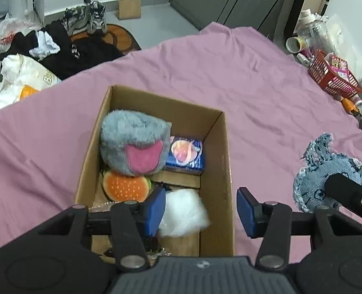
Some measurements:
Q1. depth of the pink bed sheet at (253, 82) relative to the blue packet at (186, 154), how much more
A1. 16.6 cm

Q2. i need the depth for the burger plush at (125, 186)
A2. 27.5 cm

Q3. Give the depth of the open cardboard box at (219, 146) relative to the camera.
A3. 28.9 cm

